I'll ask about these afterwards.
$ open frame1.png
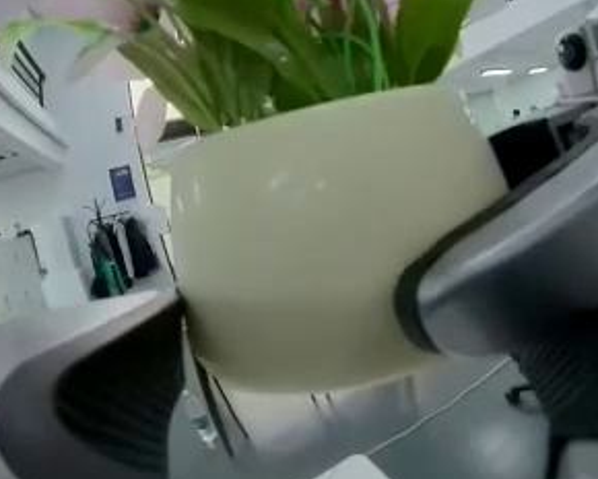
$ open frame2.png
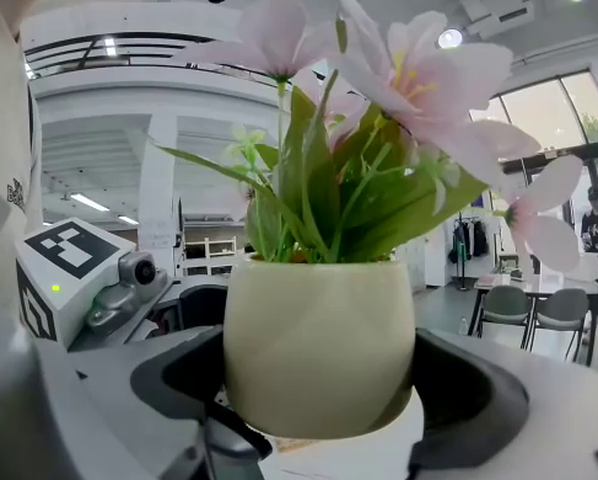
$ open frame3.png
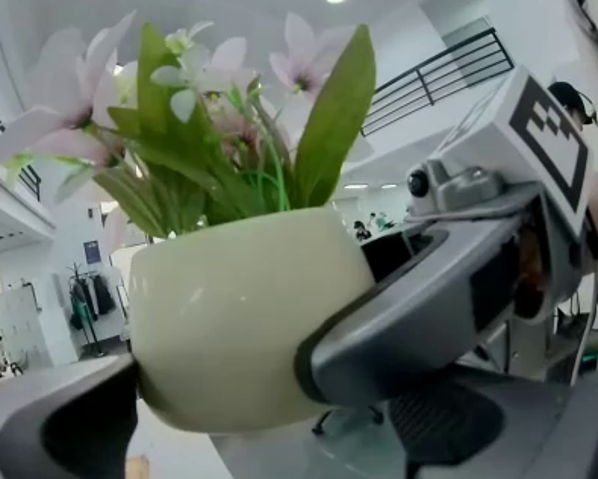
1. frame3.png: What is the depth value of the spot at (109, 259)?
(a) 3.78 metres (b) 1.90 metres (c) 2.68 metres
(a)
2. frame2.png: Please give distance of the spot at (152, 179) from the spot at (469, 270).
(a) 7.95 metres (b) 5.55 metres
(b)
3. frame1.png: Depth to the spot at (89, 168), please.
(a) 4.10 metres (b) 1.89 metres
(a)
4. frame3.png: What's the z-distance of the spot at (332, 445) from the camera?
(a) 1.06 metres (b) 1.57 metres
(a)
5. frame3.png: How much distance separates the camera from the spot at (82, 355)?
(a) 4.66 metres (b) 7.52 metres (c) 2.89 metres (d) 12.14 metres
(c)
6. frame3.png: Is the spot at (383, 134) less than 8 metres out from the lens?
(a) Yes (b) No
(a)
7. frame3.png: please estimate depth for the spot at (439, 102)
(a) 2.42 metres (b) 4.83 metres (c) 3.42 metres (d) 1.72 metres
(c)
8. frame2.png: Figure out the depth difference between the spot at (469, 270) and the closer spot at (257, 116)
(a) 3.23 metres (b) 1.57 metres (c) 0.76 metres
(b)
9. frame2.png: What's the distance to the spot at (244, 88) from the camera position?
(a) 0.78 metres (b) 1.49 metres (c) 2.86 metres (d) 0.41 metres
(b)
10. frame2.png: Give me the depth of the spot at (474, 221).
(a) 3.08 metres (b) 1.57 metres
(a)
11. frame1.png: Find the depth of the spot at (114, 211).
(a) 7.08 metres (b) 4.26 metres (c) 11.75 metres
(b)
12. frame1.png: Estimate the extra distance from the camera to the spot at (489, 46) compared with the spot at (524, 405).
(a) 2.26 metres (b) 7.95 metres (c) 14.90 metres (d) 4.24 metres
(a)
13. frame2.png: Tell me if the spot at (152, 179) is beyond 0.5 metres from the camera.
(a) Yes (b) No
(a)
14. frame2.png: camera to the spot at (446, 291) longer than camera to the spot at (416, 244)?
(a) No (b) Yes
(a)
